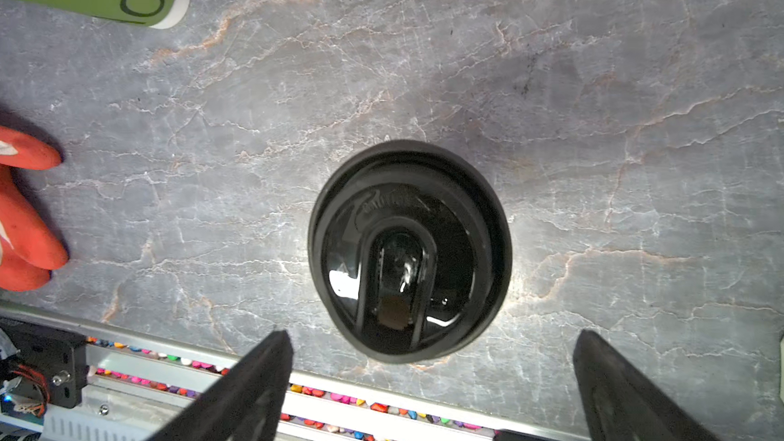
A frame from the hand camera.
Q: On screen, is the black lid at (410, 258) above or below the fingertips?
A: In the photo, the black lid at (410, 258) is above the fingertips.
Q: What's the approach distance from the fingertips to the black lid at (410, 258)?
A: Around 26 millimeters to go.
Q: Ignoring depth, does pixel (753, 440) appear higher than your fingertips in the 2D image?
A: No.
